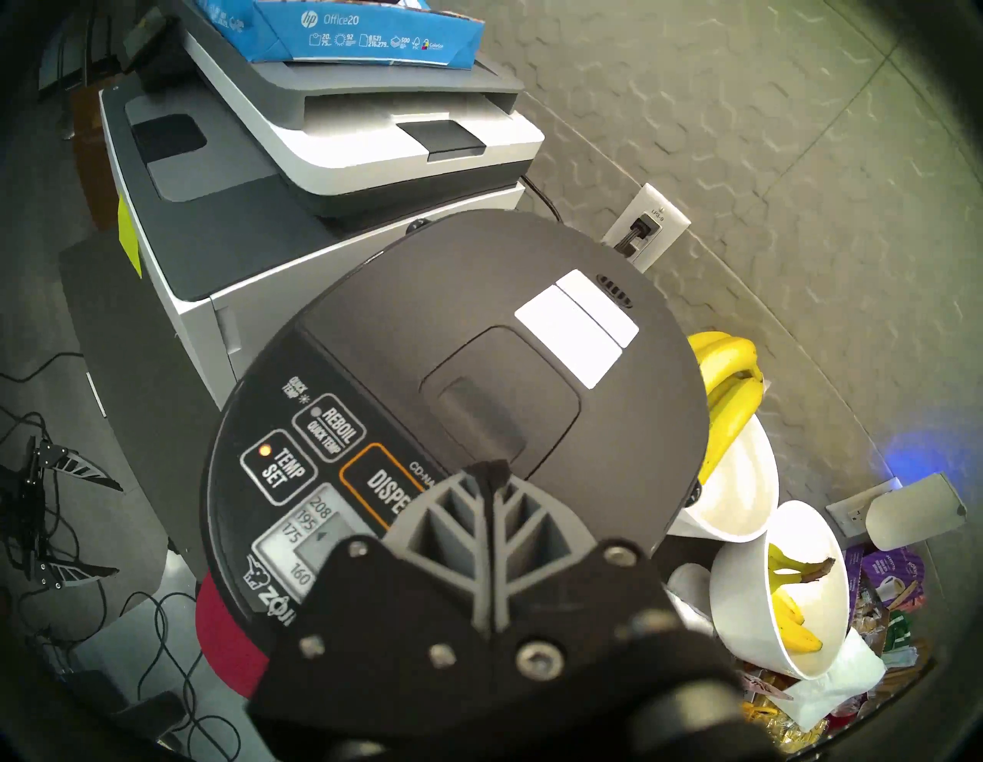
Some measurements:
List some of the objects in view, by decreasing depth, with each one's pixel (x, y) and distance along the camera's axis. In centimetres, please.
white plug-in device: [650, 223]; 45.2 cm
black power plug: [644, 227]; 42.6 cm
white bowl: [738, 502]; 41.4 cm
yellow banana: [697, 341]; 40.1 cm
yellow banana: [781, 600]; 39.6 cm
yellow banana: [721, 358]; 37.4 cm
yellow banana: [728, 417]; 36.4 cm
yellow banana: [796, 638]; 36.1 cm
white bowl: [743, 615]; 35.5 cm
yellow banana: [777, 560]; 34.7 cm
white printer: [247, 190]; 29.4 cm
blue paper ream: [408, 32]; 26.9 cm

